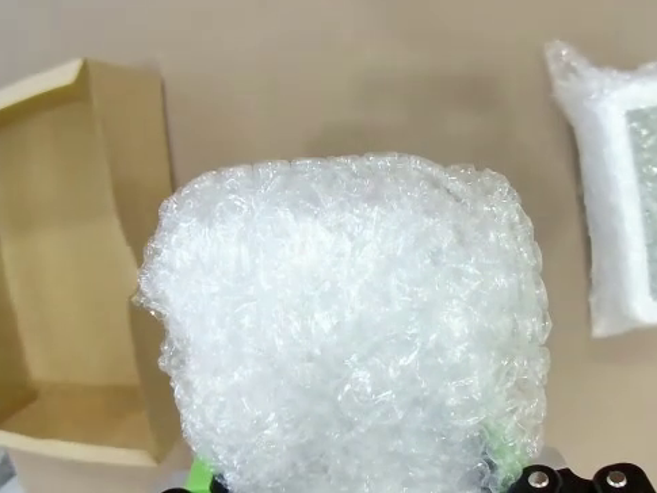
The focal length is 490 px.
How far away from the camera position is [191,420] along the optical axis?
0.355 ft

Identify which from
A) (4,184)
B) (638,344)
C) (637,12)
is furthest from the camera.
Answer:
(4,184)

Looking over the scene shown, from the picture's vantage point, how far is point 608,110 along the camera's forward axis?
0.225m

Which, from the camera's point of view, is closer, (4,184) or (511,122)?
(511,122)

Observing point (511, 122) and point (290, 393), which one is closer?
point (290, 393)

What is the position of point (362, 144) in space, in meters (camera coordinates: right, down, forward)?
(0.021, -0.064, 0.304)

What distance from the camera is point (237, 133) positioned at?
31.6cm

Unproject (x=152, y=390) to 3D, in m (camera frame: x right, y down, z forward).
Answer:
(-0.106, 0.085, 0.272)

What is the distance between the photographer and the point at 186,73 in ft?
1.035

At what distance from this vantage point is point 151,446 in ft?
0.888

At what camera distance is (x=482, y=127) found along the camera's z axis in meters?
0.290

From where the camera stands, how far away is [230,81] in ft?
1.021

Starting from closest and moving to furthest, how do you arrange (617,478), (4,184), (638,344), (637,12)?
(617,478), (637,12), (638,344), (4,184)

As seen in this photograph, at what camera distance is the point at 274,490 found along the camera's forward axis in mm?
112

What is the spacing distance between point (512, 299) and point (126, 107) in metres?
0.250

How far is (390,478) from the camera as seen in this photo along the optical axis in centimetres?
10.8

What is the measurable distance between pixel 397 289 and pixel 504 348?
3.0 centimetres

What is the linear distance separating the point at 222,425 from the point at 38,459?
0.438m

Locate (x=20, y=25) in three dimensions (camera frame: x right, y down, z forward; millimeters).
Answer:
(-261, -191, 331)

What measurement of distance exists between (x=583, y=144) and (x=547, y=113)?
0.128 feet

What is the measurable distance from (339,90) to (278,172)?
207 millimetres

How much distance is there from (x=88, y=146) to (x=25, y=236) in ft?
0.331

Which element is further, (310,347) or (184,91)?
(184,91)
